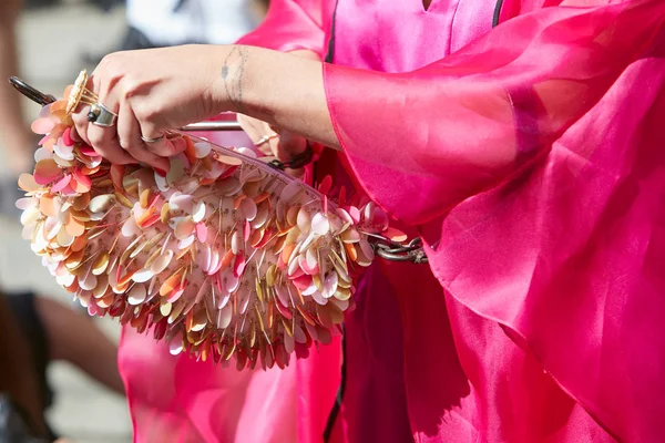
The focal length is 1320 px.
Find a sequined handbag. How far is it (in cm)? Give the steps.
Pixel: (200, 245)
Endpoints: (23, 198), (353, 288)
Size in the image = √((353 - 23)² + (288 - 198)²) = 342 px
Physical size ≈ 24.0 cm
Distance = focal length × physical size / size in the image = 1320 × 24.0 / 342 = 92.6 cm
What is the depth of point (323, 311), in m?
0.944
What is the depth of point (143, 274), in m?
0.920
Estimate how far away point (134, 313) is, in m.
0.960
